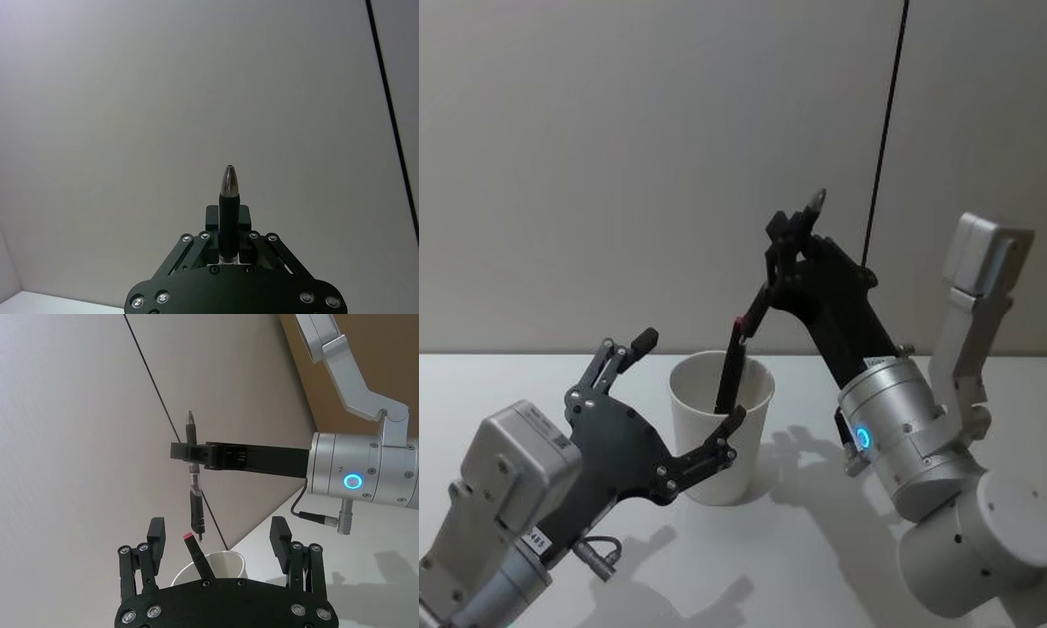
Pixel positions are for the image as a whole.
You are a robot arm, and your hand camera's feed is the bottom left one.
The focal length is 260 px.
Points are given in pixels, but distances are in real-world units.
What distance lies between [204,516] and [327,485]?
1.137ft

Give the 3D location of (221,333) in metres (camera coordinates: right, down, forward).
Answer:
(0.030, -0.328, 0.603)

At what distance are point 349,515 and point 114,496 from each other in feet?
1.131

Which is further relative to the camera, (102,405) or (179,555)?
(179,555)

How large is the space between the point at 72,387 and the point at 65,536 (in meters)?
0.232

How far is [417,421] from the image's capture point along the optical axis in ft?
1.750

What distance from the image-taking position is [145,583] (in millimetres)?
136

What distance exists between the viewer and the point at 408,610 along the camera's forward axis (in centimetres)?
29.9

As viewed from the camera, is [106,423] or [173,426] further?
[173,426]

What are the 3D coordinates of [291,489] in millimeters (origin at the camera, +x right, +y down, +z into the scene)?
(230, 46, 716)

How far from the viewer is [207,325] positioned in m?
0.579

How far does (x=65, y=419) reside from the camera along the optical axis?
39.3cm

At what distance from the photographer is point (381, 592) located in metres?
0.329

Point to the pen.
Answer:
(193, 481)

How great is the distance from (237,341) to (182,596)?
2.122 feet

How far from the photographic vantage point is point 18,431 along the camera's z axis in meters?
0.355

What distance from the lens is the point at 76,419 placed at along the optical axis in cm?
40.2

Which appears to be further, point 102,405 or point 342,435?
point 102,405
